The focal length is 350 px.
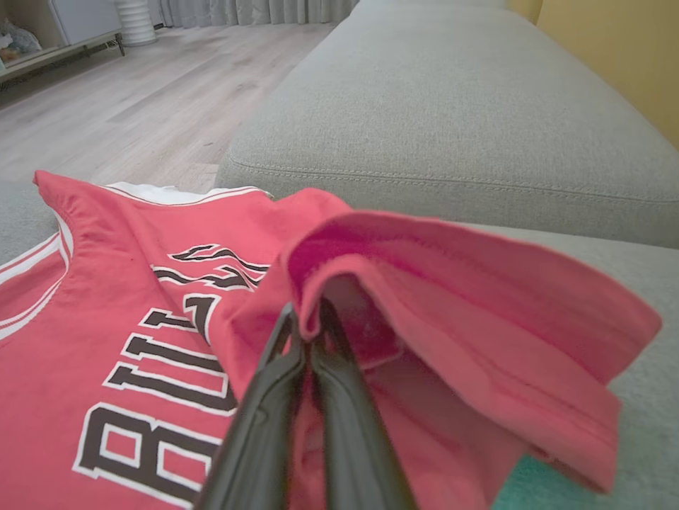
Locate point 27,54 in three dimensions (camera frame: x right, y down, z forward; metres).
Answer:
(-1.771, -1.154, 1.845)

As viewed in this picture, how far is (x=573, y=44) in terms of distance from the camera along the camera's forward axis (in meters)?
0.851

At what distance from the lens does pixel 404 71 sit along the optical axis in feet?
1.762

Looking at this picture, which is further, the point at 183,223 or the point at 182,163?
the point at 182,163

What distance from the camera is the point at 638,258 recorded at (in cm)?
22.5

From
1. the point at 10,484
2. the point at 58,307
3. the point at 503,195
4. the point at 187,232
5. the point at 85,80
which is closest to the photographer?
the point at 10,484

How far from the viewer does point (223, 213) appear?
9.09 inches

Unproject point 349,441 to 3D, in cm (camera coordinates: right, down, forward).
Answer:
(0.2, 3.3, 6.0)

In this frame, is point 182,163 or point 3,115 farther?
point 3,115

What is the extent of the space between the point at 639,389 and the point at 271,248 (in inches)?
7.01

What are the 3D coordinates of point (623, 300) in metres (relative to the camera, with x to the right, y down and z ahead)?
(0.082, 0.013, 0.106)

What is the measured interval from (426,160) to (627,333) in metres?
0.306

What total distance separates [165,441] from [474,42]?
806 mm

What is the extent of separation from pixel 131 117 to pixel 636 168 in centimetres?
169.6

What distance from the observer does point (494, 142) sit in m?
0.395

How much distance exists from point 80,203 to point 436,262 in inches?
8.91

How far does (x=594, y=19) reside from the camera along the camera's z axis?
2.518 ft

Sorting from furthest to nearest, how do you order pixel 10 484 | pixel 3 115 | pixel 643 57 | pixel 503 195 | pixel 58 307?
pixel 3 115, pixel 643 57, pixel 503 195, pixel 58 307, pixel 10 484

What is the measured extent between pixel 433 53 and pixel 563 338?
2.081 feet

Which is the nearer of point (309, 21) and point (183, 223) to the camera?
point (183, 223)

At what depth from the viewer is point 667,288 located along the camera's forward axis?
7.84 inches

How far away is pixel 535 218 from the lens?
1.227 ft

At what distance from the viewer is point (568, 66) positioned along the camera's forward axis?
61.4cm
